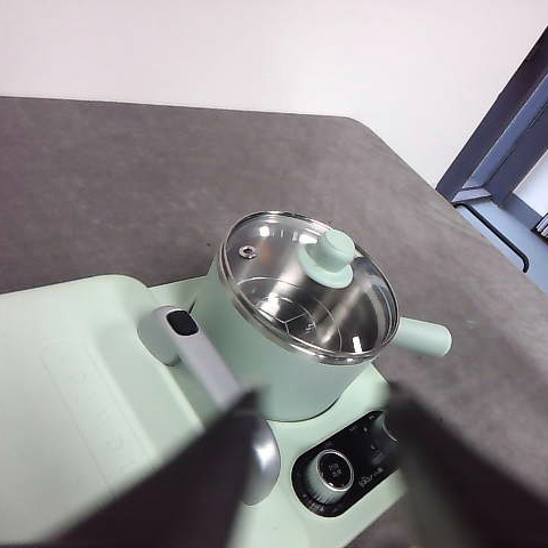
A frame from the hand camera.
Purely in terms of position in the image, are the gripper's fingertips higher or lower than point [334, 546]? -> higher
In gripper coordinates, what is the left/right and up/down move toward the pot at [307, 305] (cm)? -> 1.5 cm left, 9.8 cm down
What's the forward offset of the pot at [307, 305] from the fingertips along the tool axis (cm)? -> 27.5 cm
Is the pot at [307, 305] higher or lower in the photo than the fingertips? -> higher
